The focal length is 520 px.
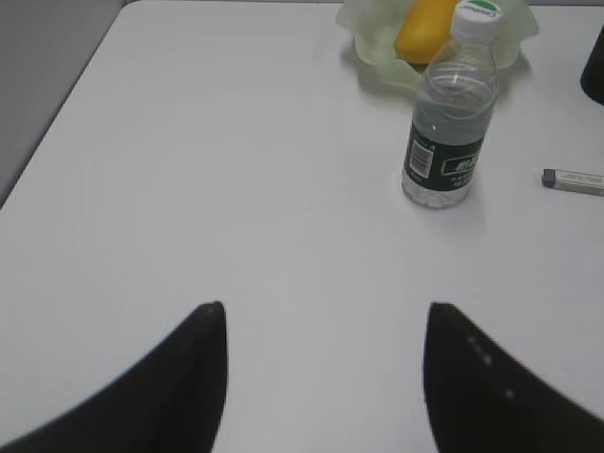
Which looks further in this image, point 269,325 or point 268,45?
point 268,45

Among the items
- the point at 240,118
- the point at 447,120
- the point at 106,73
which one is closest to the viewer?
the point at 447,120

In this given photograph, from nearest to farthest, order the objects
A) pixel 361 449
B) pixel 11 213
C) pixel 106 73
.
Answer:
pixel 361 449 → pixel 11 213 → pixel 106 73

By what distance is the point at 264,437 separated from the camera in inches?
13.29

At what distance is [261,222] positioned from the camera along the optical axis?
0.45m

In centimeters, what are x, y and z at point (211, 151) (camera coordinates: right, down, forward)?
(-8.8, -7.3, 50.2)

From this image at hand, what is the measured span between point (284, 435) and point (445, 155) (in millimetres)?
232

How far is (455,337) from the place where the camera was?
3.91 inches

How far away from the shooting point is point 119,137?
0.52 meters

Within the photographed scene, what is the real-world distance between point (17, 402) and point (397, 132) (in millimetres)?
385

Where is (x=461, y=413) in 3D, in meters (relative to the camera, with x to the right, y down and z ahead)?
(0.029, 0.033, 0.095)

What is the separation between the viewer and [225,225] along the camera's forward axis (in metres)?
0.45

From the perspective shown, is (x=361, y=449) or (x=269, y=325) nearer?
(x=361, y=449)

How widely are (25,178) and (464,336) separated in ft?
1.59

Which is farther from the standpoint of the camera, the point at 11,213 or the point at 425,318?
the point at 11,213

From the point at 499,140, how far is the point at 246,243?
26.6 centimetres

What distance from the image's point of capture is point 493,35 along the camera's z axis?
13.32 inches

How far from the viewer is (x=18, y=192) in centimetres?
47.4

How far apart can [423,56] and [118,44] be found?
36.0cm

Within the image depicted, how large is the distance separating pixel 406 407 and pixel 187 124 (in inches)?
13.48

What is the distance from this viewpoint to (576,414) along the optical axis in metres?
0.07

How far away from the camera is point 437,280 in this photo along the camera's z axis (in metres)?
0.40

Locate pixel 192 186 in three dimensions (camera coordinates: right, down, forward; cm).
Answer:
(-10.0, -3.7, 47.4)
